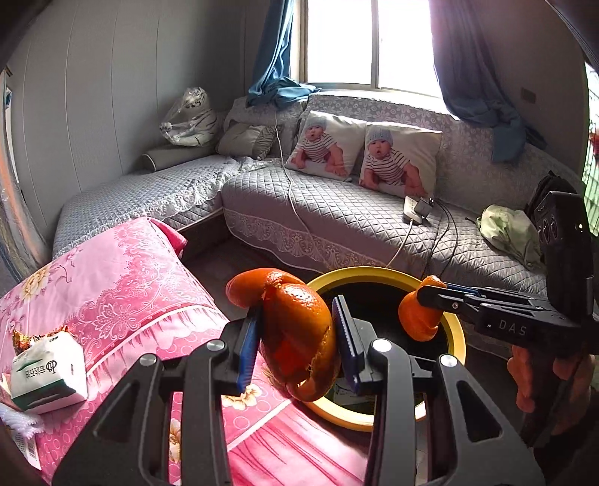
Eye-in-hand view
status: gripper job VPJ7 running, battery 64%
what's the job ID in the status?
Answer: VPJ7
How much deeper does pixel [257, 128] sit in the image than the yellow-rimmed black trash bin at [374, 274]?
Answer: Compared with the yellow-rimmed black trash bin at [374, 274], pixel [257, 128] is farther from the lens by 109.3 centimetres.
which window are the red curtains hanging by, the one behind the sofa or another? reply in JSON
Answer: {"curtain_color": "blue", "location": "window behind the sofa", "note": "the curtains are blue, not red"}
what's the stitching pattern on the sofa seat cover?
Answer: quilted diamond pattern
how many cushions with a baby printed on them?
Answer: two
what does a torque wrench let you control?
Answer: It lets you tighten a fastener to a set torque.
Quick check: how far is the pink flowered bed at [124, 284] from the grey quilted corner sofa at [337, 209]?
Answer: As the crow flies, the pink flowered bed at [124, 284] to the grey quilted corner sofa at [337, 209] is 69.0 centimetres.
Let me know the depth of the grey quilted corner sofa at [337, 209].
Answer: The scene depth at the grey quilted corner sofa at [337, 209] is 80.4 centimetres.
